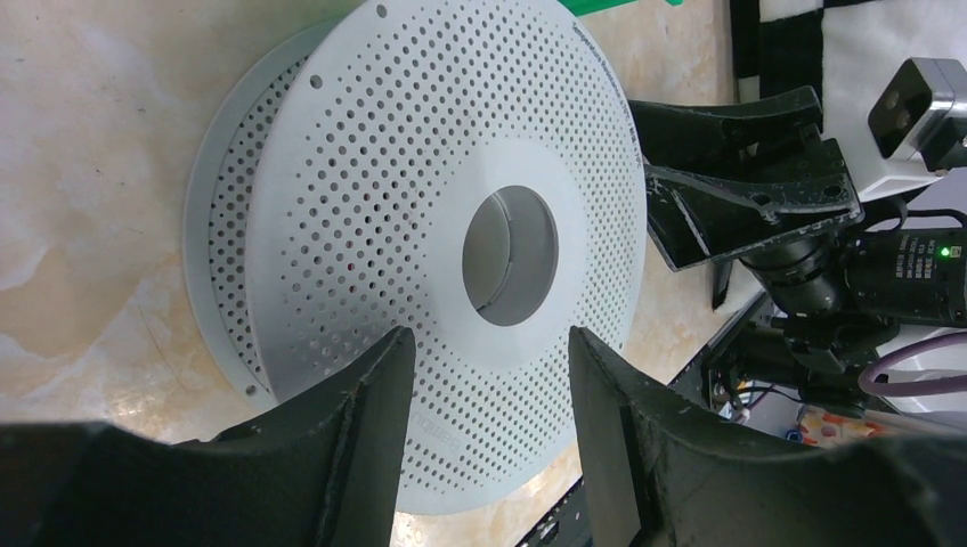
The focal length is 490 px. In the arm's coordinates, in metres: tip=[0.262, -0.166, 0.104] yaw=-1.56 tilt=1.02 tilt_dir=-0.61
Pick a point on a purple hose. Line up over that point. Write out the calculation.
Purple hose: pixel (901, 388)
Spot straight below the gripper: (438, 324)
Gap right in the picture ≈ 0.420 m
Gap up in the picture ≈ -0.100 m
Picture right, in the arm's axes = (cos(yaw), sin(yaw)) = (cos(-1.56), sin(-1.56)) = (0.011, -1.000)
Picture up, in the arm's axes = (-sin(yaw), cos(yaw)) = (1.000, 0.011)
Move = gap right × picture right + gap up × picture up = 0.420 × (0.011, -1.000) + (-0.100) × (1.000, 0.011) = (-0.095, -0.421) m
Goal = tip + move = (0.262, -0.166) + (-0.095, -0.421) = (0.167, -0.587) m
Length of the move = √((-0.095)² + (-0.421)²) = 0.432 m
Already lined up (within 0.02 m)? 0.432 ≥ 0.02, so no
